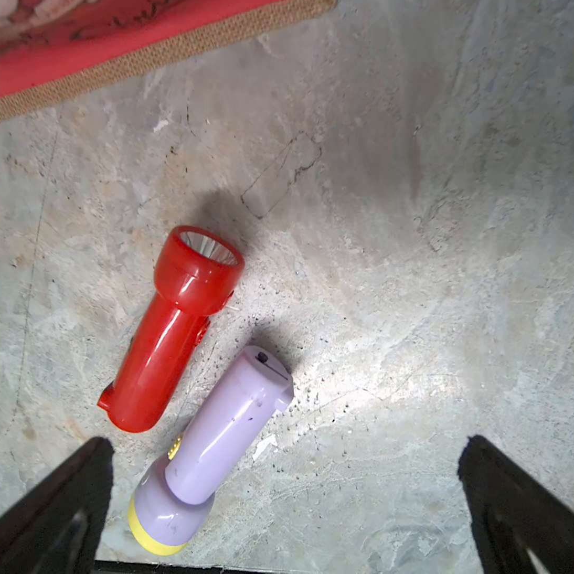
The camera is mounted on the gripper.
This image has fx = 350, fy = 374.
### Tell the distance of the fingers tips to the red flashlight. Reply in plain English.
The gap between the jaw tips and the red flashlight is about 116 millimeters.

